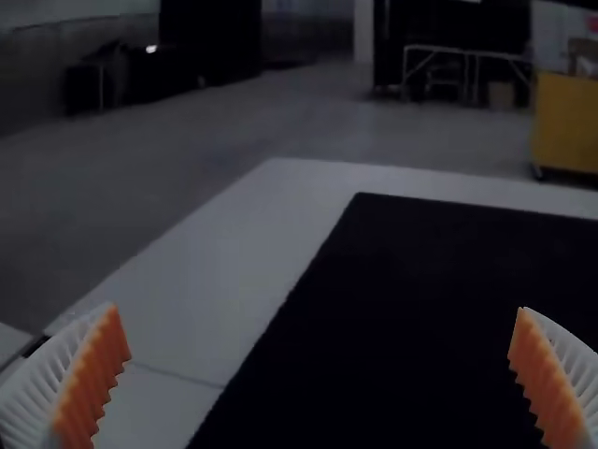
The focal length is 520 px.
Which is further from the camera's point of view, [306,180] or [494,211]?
[306,180]

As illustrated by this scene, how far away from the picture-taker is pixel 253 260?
2.275ft

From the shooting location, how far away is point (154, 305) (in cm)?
57.9

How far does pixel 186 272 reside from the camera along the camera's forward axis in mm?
657

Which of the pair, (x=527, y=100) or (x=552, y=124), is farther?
(x=527, y=100)

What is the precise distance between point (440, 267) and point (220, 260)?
0.963 ft

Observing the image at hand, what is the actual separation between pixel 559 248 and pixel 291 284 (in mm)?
407

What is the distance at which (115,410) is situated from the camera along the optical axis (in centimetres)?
40.7

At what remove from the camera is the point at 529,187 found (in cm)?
102.6

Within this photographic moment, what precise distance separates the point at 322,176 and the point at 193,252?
0.419 metres

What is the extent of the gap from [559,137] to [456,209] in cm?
316.8

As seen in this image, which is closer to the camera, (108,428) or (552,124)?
(108,428)

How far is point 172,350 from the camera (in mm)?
498

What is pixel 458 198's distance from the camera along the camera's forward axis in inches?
37.01

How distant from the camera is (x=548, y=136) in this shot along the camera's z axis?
3549 mm

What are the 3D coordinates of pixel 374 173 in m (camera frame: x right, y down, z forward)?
(0.110, -0.127, 1.085)

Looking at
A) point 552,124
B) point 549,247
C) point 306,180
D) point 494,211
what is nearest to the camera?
point 549,247

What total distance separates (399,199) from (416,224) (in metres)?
0.117

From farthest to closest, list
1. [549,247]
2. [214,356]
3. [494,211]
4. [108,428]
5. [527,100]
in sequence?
[527,100] > [494,211] > [549,247] > [214,356] > [108,428]

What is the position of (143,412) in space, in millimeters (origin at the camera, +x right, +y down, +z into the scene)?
(-159, 158, 408)

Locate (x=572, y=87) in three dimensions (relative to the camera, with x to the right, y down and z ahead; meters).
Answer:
(1.880, -1.100, 3.306)

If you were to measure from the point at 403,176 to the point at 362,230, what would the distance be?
1.117ft

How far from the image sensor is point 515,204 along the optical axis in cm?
91.9
